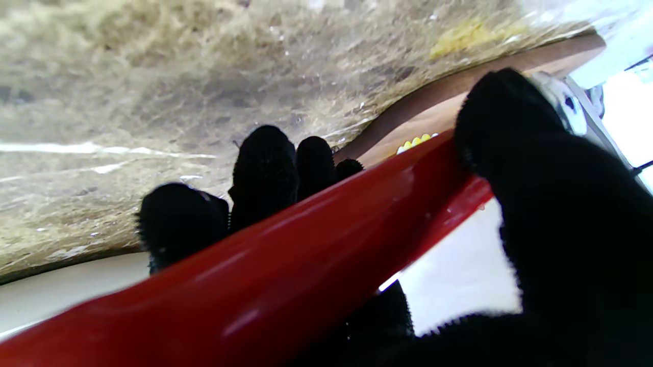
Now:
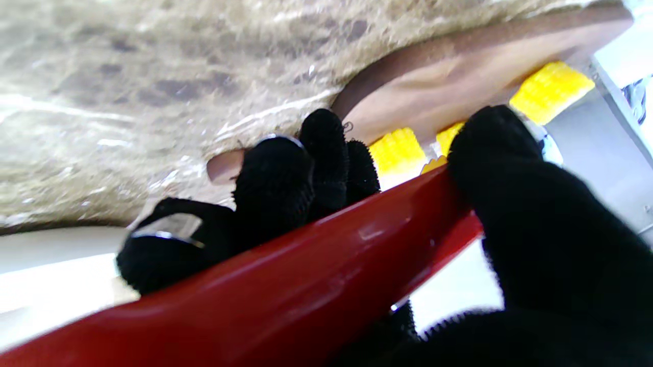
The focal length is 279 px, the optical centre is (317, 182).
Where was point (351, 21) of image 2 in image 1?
[403, 68]
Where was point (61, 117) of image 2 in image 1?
[164, 160]
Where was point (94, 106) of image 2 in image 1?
[193, 149]
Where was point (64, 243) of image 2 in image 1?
[116, 271]
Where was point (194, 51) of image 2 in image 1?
[286, 101]
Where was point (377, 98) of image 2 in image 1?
[410, 123]
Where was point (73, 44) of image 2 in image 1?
[206, 105]
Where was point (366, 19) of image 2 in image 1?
[414, 66]
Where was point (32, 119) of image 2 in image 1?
[142, 164]
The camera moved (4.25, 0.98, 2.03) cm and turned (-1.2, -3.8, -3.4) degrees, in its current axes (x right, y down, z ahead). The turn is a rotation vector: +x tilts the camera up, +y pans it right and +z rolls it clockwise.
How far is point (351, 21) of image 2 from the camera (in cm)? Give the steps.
Match in image 1: (403, 68)
Lens distortion: small
Corrected for the turn = (403, 68) rotated by (1.2, 3.8, 3.4) degrees = (432, 64)
Disparity in x = 432 - 351 = 81 px
Pixels from centre = 432 - 317 = 115 px
Depth = (focal length · move right - pixels from centre · move ahead) / disparity = (279 · 4.25 - 115 · 2.03) / 81 = (1185.75 - 233.45) / 81 = 952.3 / 81 = 11.8 cm
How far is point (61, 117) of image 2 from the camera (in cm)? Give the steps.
Match in image 1: (164, 160)
Lens distortion: small
Corrected for the turn = (164, 160) rotated by (1.2, 3.8, 3.4) degrees = (189, 147)
Disparity in x = 189 - 61 = 128 px
Pixels from centre = 189 - 317 = -128 px
Depth = (focal length · move right - pixels from centre · move ahead) / disparity = (279 · 4.25 - (-128) · 2.03) / 128 = (1185.75 - (-259.84)) / 128 = 1445.59 / 128 = 11.3 cm
